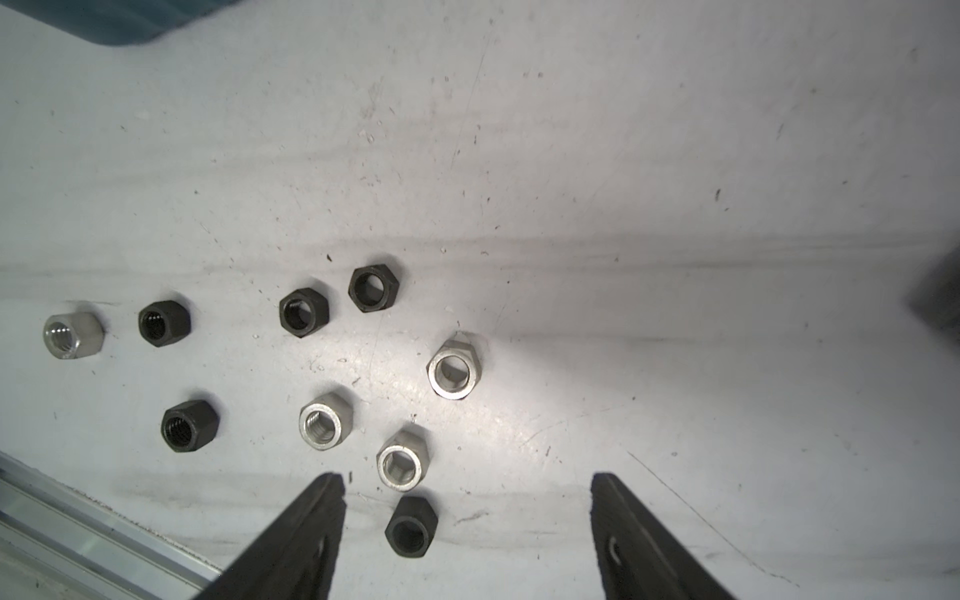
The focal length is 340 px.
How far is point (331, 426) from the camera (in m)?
0.180
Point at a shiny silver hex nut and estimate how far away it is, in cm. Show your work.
Pixel: (325, 415)
Opposite edges: (302, 436), (350, 407)
Size in the image = √((350 - 302)² + (436 - 407)²) = 56 px
Real size ≈ 2.7 cm
Distance = focal length · real size / size in the image = 340 · 2.7 / 56 = 16.4 cm
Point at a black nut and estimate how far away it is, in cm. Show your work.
Pixel: (191, 421)
Opposite edges: (180, 404), (199, 447)
Size in the image = √((199 - 180)² + (447 - 404)²) = 47 px
Real size ≈ 2.4 cm
Distance = focal length · real size / size in the image = 340 · 2.4 / 47 = 17.4 cm
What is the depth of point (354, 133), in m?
0.163
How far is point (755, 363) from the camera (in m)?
0.148
